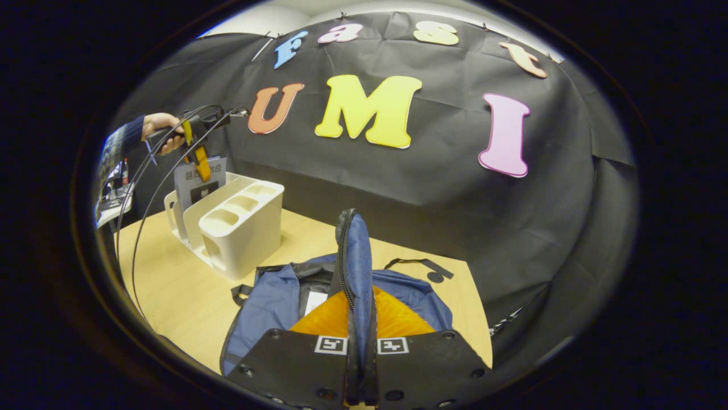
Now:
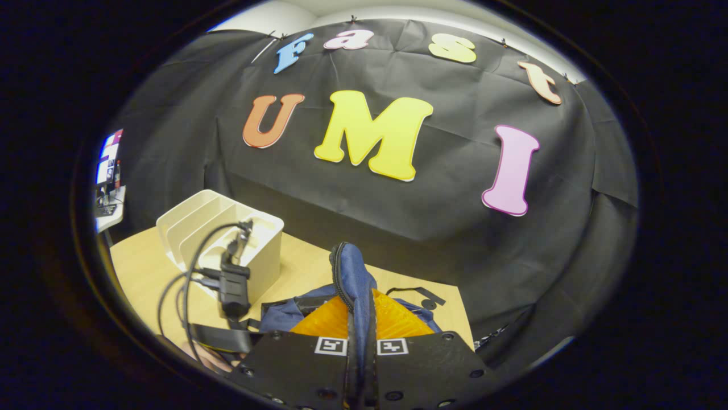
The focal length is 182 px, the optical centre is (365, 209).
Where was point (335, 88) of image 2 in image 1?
[331, 75]
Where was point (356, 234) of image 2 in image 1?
[358, 202]
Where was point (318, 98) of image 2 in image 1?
[316, 84]
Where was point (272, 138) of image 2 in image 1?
[276, 123]
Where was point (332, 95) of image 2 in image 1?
[328, 81]
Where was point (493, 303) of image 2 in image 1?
[506, 279]
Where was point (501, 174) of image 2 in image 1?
[495, 137]
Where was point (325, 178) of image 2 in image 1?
[325, 153]
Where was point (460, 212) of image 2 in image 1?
[459, 174]
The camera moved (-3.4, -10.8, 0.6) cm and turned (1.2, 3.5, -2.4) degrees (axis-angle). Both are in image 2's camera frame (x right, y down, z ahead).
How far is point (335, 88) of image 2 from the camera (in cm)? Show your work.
Match in image 1: (331, 75)
Lens distortion: too large to triangulate
Depth by eye ~ 56.2 cm
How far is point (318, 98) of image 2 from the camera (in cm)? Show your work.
Match in image 1: (316, 84)
Lens distortion: too large to triangulate
Depth by eye ~ 58.6 cm
